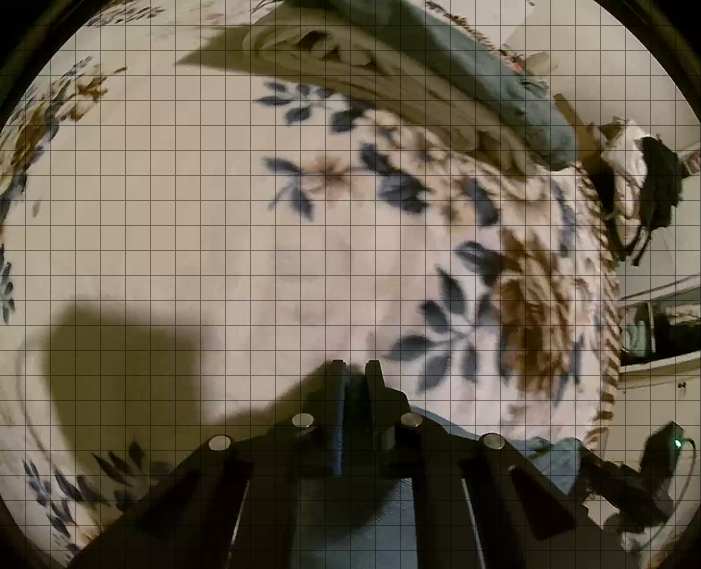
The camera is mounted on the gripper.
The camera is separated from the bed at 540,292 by 204 millimetres.
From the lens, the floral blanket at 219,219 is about 113 millimetres away.
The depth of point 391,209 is 150 millimetres.
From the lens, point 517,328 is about 182 millimetres away.
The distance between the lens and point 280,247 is 123 millimetres.
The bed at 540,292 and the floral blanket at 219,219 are 255 millimetres apart.
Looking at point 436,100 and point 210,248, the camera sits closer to point 210,248.
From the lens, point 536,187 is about 252 millimetres away.
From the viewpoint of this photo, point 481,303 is 170 millimetres away.
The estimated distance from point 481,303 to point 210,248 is 168 millimetres.
